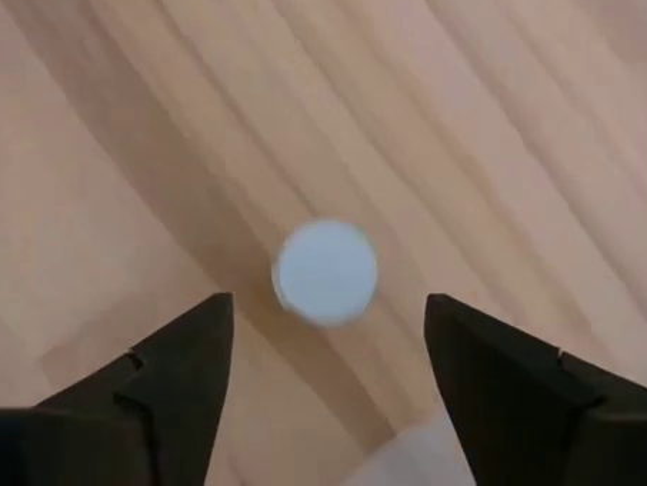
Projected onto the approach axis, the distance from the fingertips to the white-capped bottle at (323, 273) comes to 0.4 in.
